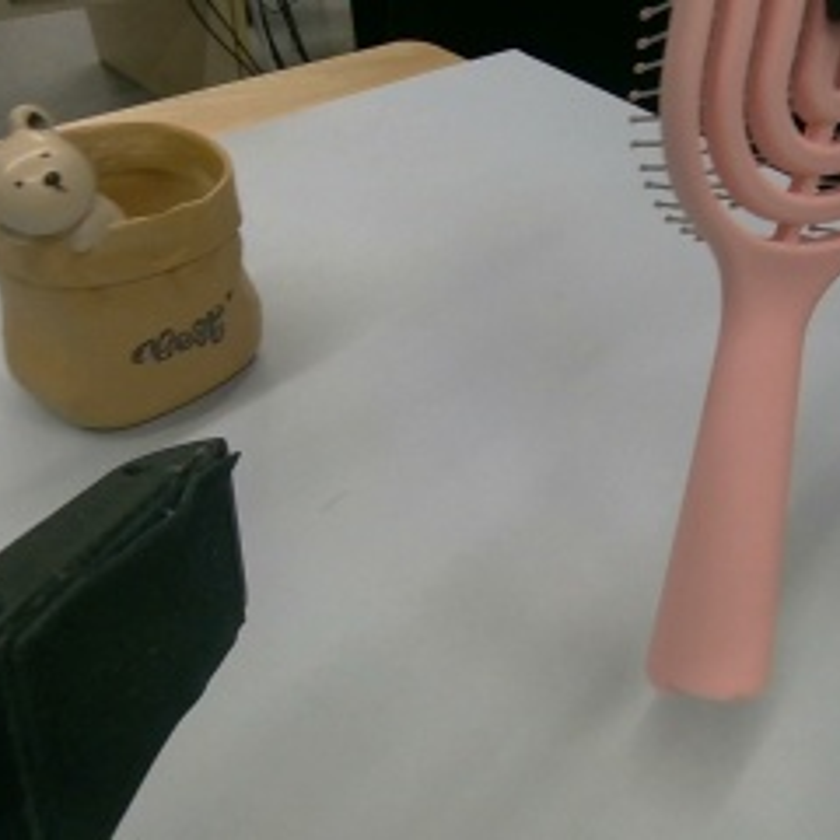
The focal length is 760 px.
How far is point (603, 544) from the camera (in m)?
0.257
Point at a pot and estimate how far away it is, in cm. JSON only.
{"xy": [120, 264], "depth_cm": 22.5}
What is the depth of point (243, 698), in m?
0.206
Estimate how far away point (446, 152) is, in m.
0.444
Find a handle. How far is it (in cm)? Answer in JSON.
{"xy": [736, 491], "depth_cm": 17.4}
